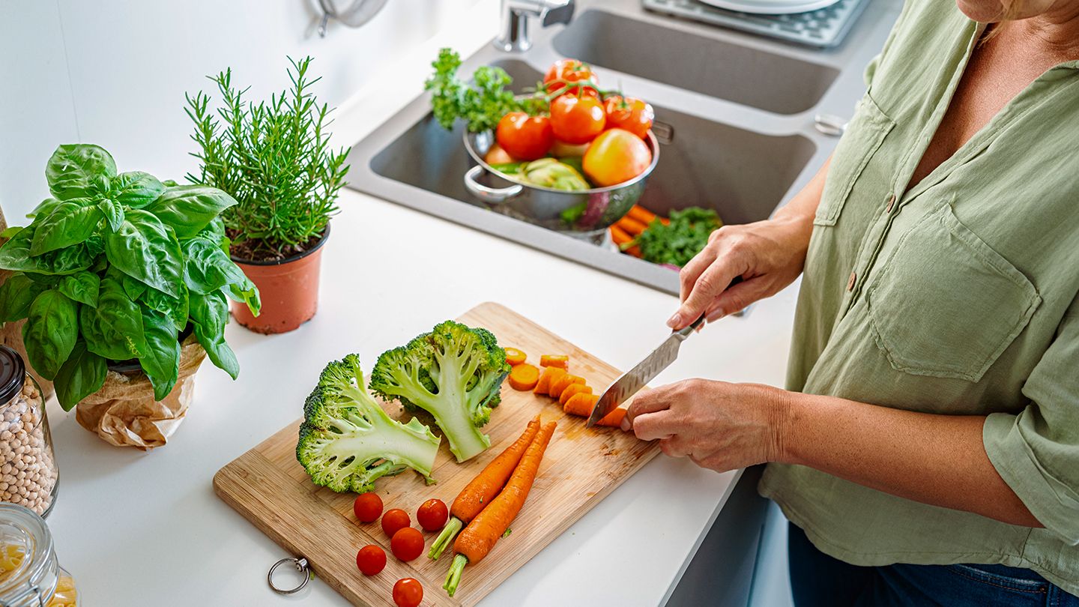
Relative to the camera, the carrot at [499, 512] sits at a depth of 4 feet.
